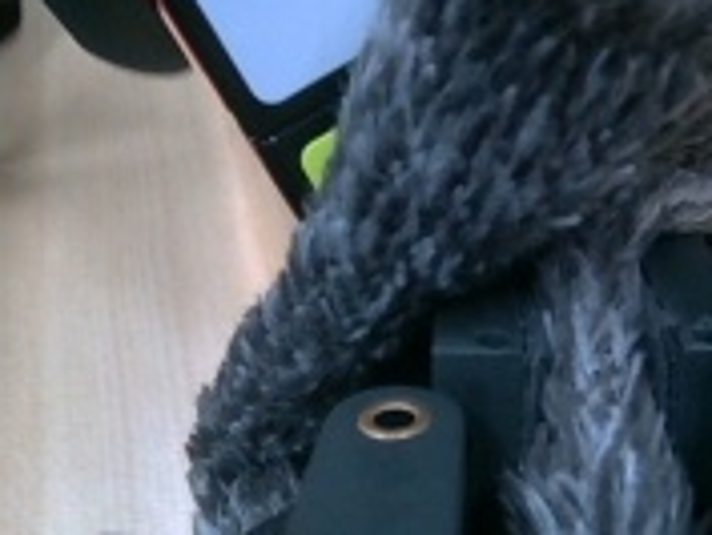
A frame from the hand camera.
What depth would a depth sensor at the camera report for the cloth @ (605,134) in inches?
3.0 inches.
does the point at (70,199) exceed 7 inches in distance from the camera
Yes or no?
Yes.
The point at (74,134) is how far from the camera in inches?
12.3 inches.
Estimate the depth separation of the point at (126,384) relative to the point at (432,183). In inches, please.
6.0 inches.
